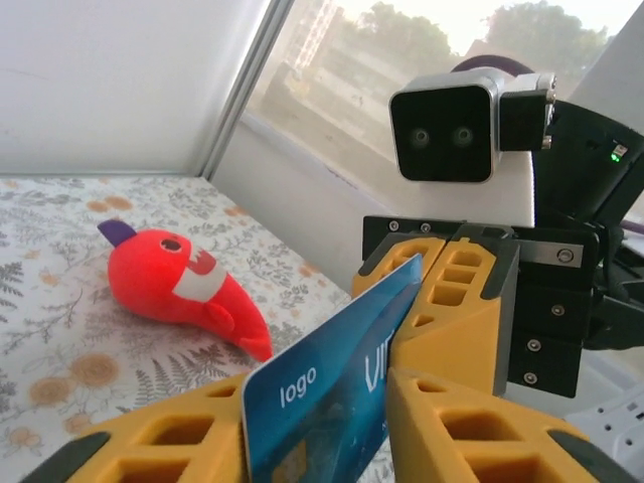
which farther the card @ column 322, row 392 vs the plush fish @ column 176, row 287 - the plush fish
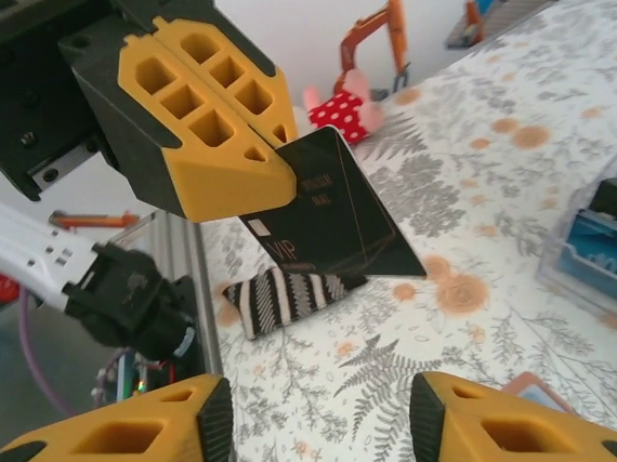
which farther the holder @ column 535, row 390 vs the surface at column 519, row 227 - the surface at column 519, row 227
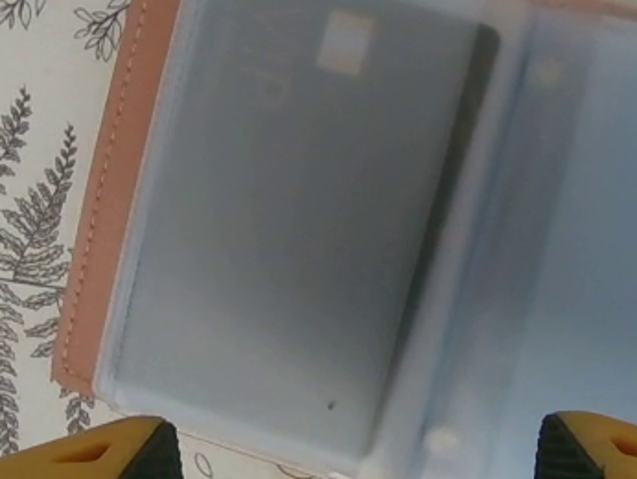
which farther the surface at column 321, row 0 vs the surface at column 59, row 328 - the surface at column 59, row 328
